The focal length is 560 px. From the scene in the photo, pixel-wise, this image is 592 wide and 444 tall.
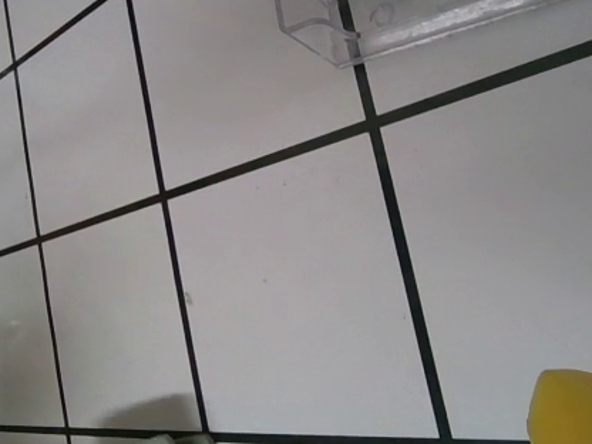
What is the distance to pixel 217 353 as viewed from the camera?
22.3 centimetres

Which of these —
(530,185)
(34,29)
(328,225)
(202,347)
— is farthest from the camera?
(34,29)

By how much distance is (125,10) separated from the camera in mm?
243

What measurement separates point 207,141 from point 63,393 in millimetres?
160

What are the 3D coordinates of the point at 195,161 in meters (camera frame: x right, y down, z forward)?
(-0.041, -0.024, 0.224)

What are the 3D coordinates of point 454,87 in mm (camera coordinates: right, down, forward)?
(46, -39, 167)

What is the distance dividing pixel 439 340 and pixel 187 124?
12.6 centimetres

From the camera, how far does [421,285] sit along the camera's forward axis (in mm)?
175

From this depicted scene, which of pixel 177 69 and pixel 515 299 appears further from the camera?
pixel 177 69

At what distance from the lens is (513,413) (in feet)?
0.54

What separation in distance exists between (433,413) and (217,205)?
105 mm

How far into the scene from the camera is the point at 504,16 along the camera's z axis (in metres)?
0.16

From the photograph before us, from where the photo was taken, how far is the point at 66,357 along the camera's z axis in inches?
11.04

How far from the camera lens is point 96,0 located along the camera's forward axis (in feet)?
0.83

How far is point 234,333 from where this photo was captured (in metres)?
0.22

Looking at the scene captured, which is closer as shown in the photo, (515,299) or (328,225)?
(515,299)

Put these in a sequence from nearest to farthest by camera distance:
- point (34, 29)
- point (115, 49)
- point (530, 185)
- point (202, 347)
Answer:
point (530, 185) → point (202, 347) → point (115, 49) → point (34, 29)

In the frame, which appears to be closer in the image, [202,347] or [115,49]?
[202,347]

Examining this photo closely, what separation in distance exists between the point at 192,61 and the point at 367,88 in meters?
0.08

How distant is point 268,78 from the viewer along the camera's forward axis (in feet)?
0.66

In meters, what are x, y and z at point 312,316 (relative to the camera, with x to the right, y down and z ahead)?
(0.005, 0.032, 0.197)
